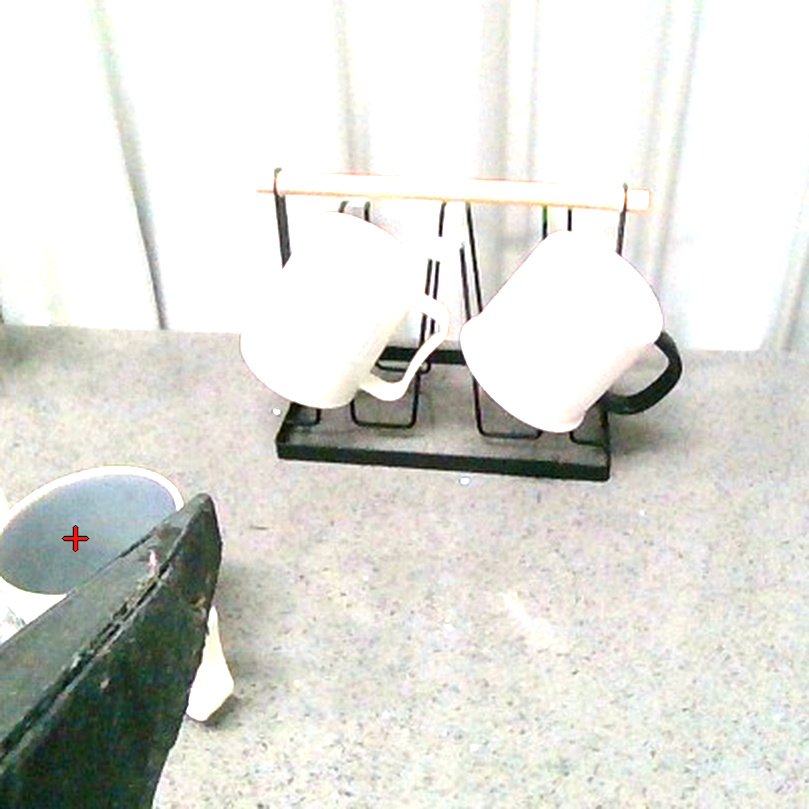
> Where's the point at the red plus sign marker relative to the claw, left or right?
left
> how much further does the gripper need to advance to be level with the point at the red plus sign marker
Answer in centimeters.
20.8
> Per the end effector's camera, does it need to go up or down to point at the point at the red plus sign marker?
down
